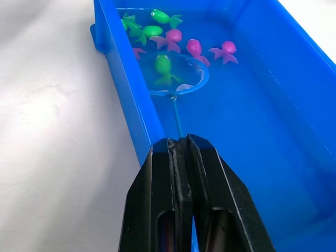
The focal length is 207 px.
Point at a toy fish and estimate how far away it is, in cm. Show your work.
Location: (173, 34)
Opposite edges: (149, 38), (179, 41)
Apparent size = √((179 - 149)² + (41 - 38)²) = 30 px
Physical size ≈ 3.5 cm
Distance = focal length · physical size / apparent size = 207 · 3.5 / 30 = 24.1 cm
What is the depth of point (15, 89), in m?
0.176
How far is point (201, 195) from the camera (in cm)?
6.2
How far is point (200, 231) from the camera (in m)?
0.064
